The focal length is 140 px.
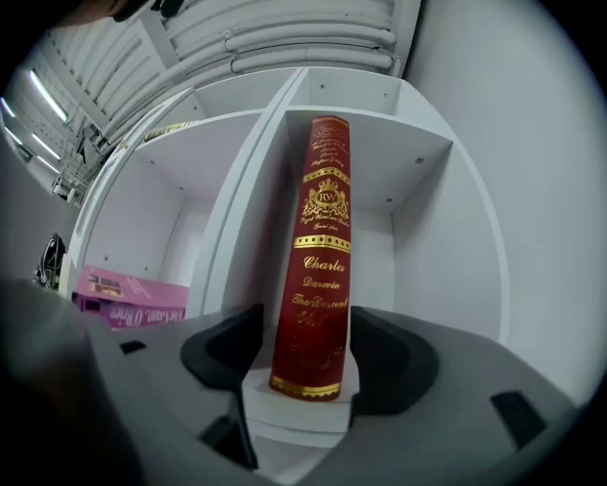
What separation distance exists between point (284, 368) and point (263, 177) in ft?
0.555

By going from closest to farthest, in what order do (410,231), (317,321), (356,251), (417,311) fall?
(317,321), (417,311), (410,231), (356,251)

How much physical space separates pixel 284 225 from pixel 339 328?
0.587 feet

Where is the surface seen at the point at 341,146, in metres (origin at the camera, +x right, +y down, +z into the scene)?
(0.037, -0.094, 0.123)

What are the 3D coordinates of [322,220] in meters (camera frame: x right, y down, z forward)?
(0.013, -0.016, 0.099)

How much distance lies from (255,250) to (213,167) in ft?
0.899

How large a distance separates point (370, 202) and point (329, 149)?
0.802 feet

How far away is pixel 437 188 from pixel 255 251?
0.952 ft

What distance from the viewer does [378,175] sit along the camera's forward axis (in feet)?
0.780

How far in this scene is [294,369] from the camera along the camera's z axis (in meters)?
0.091

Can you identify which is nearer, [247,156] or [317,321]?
[317,321]

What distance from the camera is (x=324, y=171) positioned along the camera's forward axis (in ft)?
0.364

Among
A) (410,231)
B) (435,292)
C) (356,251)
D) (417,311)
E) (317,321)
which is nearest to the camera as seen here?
(317,321)

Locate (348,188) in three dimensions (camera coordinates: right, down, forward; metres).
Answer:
(0.037, -0.045, 0.114)

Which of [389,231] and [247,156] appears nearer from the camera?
[247,156]

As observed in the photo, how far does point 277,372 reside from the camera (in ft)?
0.296

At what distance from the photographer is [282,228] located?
0.229m

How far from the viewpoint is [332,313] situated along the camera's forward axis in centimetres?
8.3

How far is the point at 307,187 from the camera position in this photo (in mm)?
115

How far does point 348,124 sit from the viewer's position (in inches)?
5.75

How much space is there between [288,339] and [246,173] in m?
0.139

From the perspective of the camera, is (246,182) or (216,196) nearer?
(246,182)

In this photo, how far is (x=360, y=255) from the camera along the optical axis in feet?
1.078
